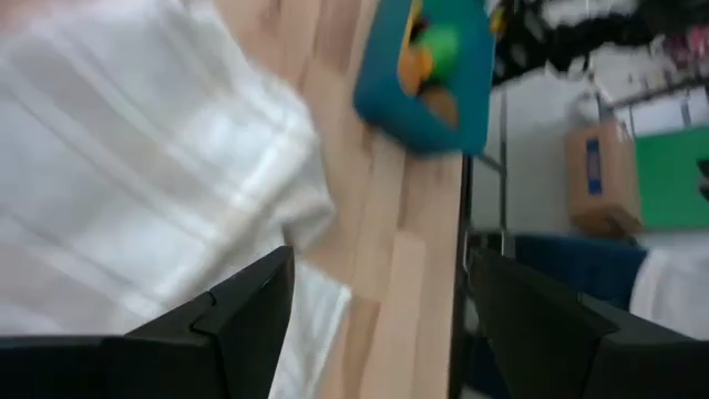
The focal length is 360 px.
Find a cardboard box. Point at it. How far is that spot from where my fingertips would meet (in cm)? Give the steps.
Where the fingertips would meet: pixel (390, 265), depth ≈ 11.0 cm
Cardboard box: pixel (602, 165), depth ≈ 269.2 cm
Forward = object depth - fingertip depth = 269.2 - 11.0 = 258.2 cm
Right of the fingertips ≈ 184.6 cm
Down from the fingertips ≈ -30.0 cm
Total distance = √(forward² + right² + down²) = √(258.2² + 184.6² + (-30.0)²) = 318.8 cm
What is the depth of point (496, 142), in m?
2.297
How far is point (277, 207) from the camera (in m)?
0.239
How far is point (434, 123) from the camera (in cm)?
31.4
